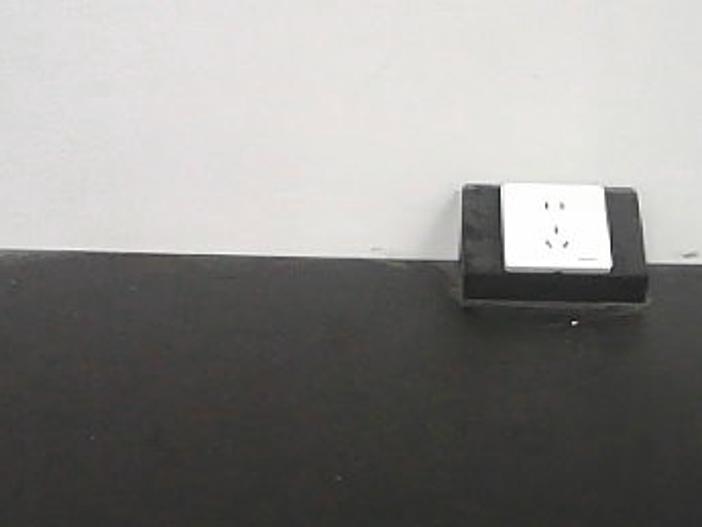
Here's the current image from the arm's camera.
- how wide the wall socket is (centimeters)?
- 8.4 centimeters.
